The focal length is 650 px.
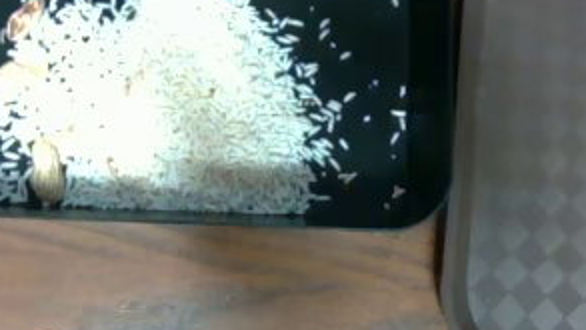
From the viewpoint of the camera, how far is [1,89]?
0.28m

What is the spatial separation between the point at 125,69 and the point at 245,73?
5.1 centimetres

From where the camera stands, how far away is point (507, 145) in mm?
291

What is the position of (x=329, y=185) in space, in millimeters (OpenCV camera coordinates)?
(17, 9, 284)

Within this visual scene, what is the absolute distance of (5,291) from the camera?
0.902ft

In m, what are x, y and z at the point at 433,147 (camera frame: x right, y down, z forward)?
(0.060, -0.008, 0.270)

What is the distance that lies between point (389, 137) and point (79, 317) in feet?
0.49

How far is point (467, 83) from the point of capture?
29.5 centimetres

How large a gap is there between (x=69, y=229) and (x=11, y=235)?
0.072ft

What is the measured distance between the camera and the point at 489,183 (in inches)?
11.32

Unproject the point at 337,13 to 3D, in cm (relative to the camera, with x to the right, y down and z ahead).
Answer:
(2.1, -7.0, 29.7)

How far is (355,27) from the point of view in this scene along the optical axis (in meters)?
0.30

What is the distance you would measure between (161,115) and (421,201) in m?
0.12

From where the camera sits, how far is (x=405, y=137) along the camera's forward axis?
0.29 metres

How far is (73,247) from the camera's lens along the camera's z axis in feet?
0.92

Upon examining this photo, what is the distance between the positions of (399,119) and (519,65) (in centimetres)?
6.5

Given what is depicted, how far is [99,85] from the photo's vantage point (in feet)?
0.94

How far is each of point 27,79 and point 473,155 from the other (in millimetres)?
194
